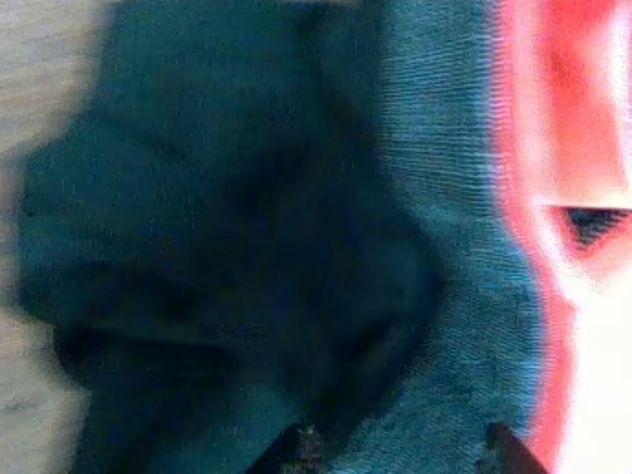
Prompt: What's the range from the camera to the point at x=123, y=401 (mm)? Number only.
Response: 194

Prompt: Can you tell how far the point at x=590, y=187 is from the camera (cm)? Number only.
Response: 12.8

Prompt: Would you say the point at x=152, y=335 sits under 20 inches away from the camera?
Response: yes

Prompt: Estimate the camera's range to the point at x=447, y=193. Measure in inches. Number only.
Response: 5.2

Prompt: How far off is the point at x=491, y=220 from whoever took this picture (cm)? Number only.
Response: 12.3

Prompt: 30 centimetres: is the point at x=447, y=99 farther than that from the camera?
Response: no

